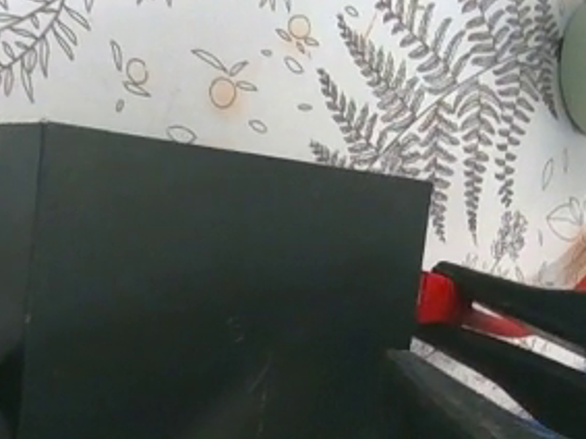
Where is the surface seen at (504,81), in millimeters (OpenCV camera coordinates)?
(73, -48, 299)

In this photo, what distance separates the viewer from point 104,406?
0.142m

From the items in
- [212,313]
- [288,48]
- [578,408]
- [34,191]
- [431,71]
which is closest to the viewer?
[34,191]

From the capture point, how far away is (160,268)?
14.7 centimetres

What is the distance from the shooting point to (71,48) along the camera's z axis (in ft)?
0.602

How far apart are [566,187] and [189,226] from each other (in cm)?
21.9

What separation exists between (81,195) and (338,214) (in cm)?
6.0

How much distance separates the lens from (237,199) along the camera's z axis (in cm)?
15.8

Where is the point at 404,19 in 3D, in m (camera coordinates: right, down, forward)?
(0.034, -0.062, 0.262)

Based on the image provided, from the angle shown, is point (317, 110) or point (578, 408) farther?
point (317, 110)

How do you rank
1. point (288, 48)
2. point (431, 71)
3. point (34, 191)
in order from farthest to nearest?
point (431, 71) → point (288, 48) → point (34, 191)

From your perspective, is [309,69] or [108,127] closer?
[108,127]

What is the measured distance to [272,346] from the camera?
16.6cm

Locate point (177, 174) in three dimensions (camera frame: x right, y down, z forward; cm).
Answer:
(-2.1, -0.8, 14.9)

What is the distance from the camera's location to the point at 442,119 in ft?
0.904

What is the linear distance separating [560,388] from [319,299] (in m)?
0.056

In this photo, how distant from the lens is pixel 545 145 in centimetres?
31.9

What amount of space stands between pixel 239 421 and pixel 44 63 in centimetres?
9.0

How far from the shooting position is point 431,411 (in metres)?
0.122

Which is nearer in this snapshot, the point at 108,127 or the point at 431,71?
the point at 108,127

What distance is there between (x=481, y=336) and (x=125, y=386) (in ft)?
0.332

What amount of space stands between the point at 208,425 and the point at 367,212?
2.33 inches

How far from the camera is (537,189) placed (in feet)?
1.038
